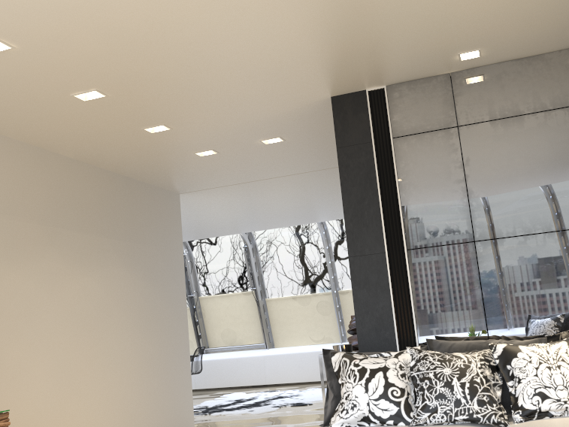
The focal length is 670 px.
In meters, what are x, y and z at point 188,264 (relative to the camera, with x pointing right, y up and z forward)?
(-1.99, -1.06, 13.79)

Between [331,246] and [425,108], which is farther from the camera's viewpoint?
[331,246]

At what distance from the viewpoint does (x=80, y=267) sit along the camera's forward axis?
6.33 meters

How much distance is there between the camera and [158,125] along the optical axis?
5.71 meters

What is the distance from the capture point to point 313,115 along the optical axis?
5830 mm

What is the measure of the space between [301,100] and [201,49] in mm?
1326

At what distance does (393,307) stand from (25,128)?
329cm

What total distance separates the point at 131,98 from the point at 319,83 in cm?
143

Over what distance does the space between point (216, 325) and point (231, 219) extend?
407 cm

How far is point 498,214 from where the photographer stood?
4.85 meters

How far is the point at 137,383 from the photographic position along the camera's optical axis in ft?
22.9

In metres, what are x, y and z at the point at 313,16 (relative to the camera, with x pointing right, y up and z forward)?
(0.17, 1.18, 3.96)

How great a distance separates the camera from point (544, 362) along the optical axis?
3957mm

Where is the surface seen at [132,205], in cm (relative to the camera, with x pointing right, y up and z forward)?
(-168, 9, 739)

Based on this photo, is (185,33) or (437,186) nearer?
(185,33)

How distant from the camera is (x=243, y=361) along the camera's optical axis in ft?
43.9

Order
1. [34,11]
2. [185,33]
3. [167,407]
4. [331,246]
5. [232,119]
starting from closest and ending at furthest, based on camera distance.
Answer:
[34,11] → [185,33] → [232,119] → [167,407] → [331,246]

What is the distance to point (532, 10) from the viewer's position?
416 centimetres

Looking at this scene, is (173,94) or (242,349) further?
(242,349)

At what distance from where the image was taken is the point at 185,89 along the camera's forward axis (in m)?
4.93

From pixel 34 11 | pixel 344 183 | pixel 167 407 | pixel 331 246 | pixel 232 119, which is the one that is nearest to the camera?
pixel 34 11

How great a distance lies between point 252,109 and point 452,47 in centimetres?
172

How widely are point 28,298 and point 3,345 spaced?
485 millimetres
